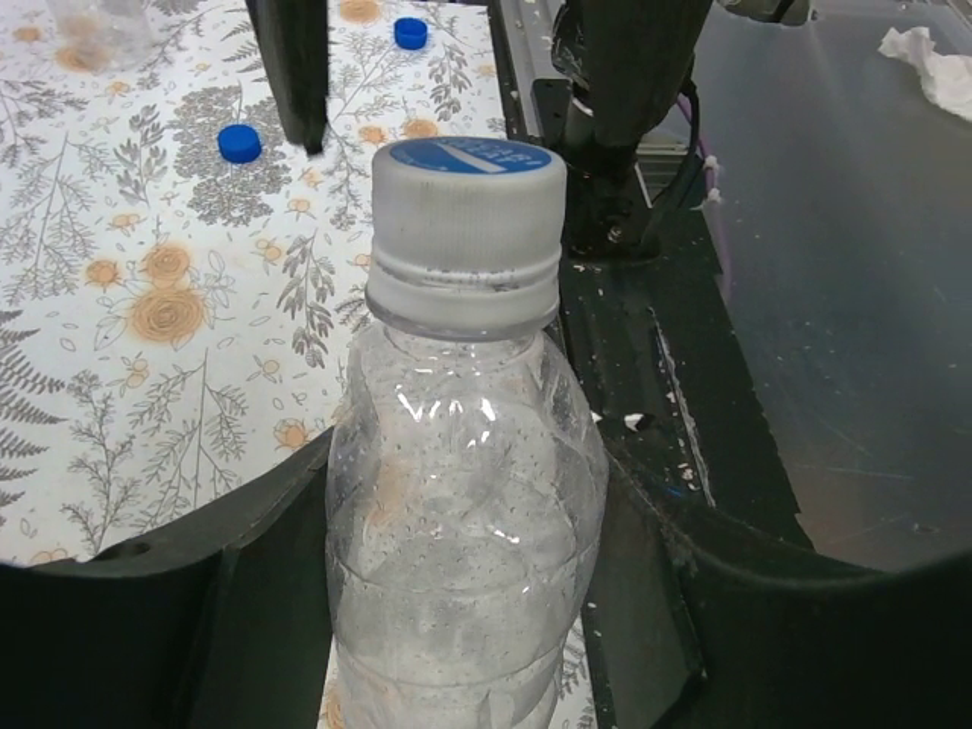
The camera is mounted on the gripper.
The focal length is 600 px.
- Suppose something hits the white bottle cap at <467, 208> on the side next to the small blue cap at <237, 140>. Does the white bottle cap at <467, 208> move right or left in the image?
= right
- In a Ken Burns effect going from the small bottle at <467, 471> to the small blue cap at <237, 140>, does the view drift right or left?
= left
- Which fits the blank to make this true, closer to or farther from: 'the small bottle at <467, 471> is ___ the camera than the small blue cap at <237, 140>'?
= closer to
